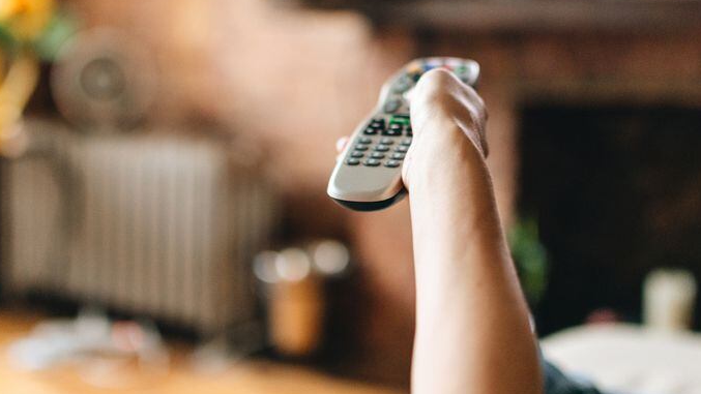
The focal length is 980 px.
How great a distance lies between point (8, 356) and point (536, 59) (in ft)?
5.60

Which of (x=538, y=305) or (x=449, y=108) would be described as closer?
(x=449, y=108)

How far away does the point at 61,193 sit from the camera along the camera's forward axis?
3.09 metres

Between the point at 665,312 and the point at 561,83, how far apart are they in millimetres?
625

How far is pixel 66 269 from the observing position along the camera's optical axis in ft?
10.3

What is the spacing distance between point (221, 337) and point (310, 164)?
57cm

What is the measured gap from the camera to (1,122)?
311 cm

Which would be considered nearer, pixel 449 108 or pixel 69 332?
pixel 449 108

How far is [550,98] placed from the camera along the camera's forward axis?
8.37ft

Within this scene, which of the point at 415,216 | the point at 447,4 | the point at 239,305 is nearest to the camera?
the point at 415,216

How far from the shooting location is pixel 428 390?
627 mm

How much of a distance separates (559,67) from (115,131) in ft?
4.79

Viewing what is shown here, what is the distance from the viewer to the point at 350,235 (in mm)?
2886

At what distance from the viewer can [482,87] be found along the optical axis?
2588 mm

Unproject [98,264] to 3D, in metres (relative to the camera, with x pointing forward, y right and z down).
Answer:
(3.06, -0.79, 0.21)

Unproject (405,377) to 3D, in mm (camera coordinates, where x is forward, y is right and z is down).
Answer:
(2736, 153, 504)

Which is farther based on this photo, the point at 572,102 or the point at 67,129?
the point at 67,129

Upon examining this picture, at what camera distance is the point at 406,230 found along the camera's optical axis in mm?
2714

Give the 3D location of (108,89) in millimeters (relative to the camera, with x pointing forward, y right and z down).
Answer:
(3096, -768, -342)

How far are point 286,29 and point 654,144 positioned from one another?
1.12 meters

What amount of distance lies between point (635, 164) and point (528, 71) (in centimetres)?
42

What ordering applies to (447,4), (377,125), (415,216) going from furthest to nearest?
(447,4) > (377,125) > (415,216)

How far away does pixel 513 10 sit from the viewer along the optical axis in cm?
229
